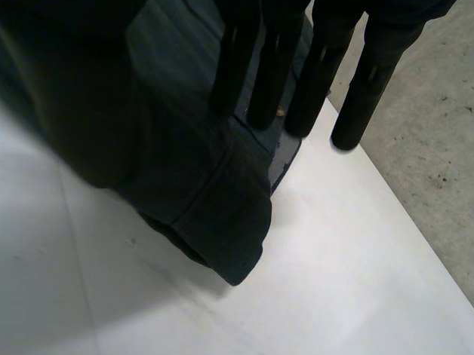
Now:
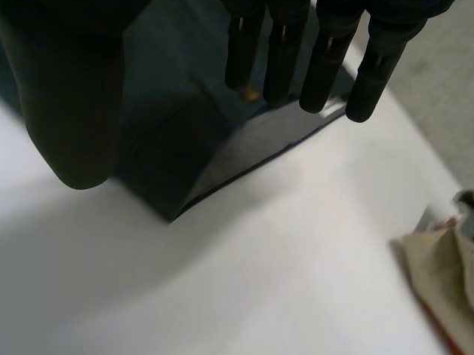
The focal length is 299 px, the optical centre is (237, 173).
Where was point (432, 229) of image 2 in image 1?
out of view
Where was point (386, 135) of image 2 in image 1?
[408, 268]
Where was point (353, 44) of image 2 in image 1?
[359, 145]
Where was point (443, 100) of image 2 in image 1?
[471, 226]
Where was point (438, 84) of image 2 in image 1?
[464, 204]
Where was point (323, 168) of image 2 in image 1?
[319, 347]
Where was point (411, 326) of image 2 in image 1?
out of view
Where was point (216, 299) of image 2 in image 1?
out of view
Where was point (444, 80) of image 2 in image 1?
[472, 201]
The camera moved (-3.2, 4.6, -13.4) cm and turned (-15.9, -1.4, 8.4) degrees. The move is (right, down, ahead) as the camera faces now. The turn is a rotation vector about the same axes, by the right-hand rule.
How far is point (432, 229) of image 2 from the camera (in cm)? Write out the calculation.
Match in image 1: out of view, so can't triangulate
Depth by eye ≈ 37.7 cm
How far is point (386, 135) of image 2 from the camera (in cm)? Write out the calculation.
Match in image 1: (408, 268)
Lens distortion: small
With the camera's turn undone = (408, 268) rotated by (15.9, 1.4, -8.4) degrees = (417, 157)
Disparity in x = 417 − 386 = 31 px
Pixels from centre = 417 − 237 = 180 px
Depth = (focal length × move right − pixels from centre × move ahead) / disparity = (299 × (-3.2) − 180 × (-13.4)) / 31 = (-956.8 − (-2412)) / 31 = 1455.2 / 31 = 46.9 cm
